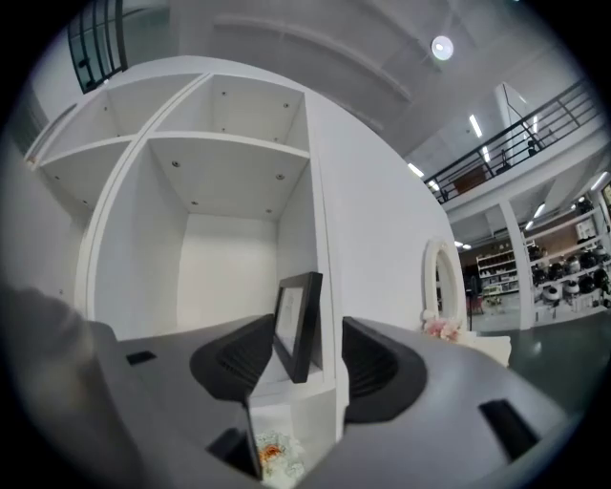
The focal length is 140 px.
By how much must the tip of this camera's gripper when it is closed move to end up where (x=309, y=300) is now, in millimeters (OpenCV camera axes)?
(11, 4, 33)

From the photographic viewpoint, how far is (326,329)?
141mm

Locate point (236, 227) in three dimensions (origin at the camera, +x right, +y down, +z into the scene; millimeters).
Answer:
(-188, -43, 363)

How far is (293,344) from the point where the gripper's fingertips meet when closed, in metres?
0.063

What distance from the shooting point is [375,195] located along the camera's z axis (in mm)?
672

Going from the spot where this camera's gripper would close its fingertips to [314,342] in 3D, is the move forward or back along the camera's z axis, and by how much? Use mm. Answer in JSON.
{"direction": "forward", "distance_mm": 40}

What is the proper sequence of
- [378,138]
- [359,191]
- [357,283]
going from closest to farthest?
[357,283]
[359,191]
[378,138]

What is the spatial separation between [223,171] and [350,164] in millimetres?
648

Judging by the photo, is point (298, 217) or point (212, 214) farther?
point (212, 214)

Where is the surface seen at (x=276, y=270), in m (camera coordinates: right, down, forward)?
(-0.080, 0.072, 0.377)

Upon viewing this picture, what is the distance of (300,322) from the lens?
137mm

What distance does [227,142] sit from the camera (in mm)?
163

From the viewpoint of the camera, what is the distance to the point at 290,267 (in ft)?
0.837

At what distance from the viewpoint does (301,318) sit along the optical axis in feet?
0.449

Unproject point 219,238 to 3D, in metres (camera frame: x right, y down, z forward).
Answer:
(-0.224, -0.014, 0.338)

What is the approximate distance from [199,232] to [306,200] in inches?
11.83

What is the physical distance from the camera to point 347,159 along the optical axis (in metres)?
0.673

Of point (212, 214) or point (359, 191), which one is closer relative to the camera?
point (212, 214)

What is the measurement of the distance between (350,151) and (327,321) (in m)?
0.862

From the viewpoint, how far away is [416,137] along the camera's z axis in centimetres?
265.6

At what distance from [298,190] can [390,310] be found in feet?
1.899

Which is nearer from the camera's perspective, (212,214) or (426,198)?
(212,214)

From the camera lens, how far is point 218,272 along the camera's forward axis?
1.036ft

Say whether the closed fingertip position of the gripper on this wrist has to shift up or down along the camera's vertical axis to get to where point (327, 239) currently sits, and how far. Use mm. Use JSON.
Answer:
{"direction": "up", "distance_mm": 59}

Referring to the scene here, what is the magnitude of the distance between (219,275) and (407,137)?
465.5cm

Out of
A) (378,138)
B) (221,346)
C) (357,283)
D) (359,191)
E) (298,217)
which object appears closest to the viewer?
(221,346)

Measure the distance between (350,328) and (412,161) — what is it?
4.978m
